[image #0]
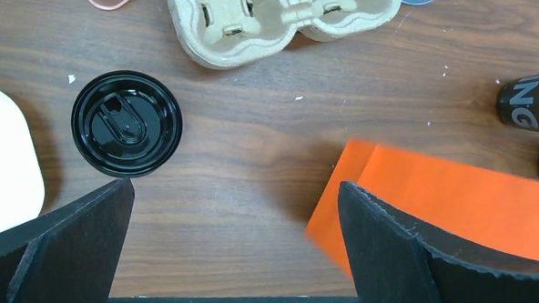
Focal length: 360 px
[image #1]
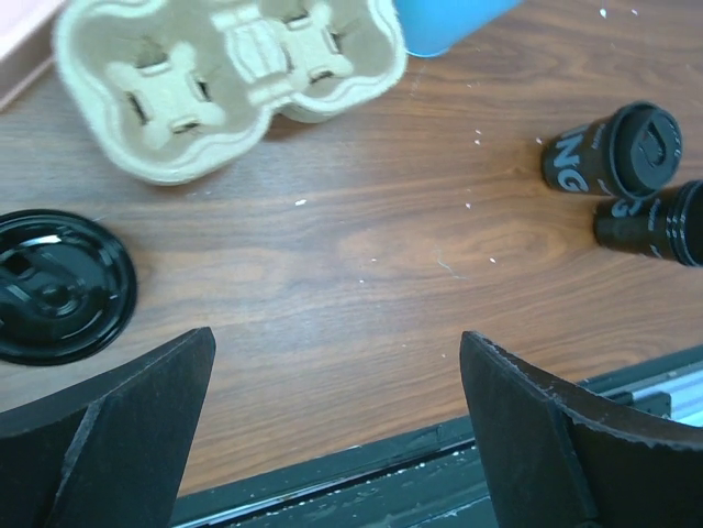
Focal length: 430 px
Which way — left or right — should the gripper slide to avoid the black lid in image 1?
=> left
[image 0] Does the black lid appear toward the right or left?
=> left
